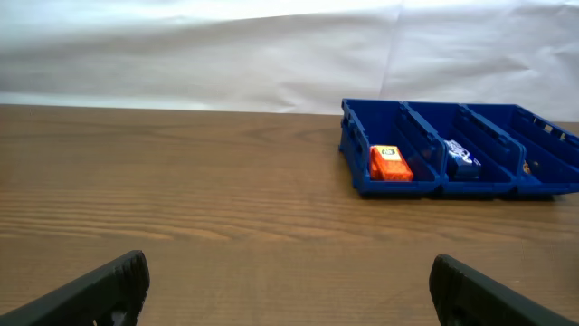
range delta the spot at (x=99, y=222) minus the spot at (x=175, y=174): -8.6 centimeters
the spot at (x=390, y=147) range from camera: 40.1 centimeters
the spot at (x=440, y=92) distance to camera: 58.2 centimeters
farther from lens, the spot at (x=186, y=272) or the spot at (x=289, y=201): The spot at (x=289, y=201)
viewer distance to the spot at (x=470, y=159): 38.2 centimeters
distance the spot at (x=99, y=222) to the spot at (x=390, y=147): 37.3 centimeters
